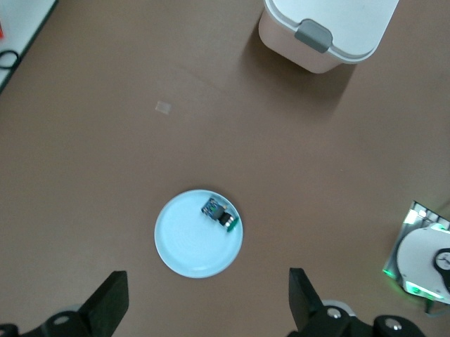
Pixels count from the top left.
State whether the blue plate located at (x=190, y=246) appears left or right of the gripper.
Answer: Left, that's it.
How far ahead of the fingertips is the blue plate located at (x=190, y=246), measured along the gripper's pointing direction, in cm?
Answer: That'd be 40.9cm.
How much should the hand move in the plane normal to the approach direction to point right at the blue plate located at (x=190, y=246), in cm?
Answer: Move 7.0cm to the left and 13.4cm down.
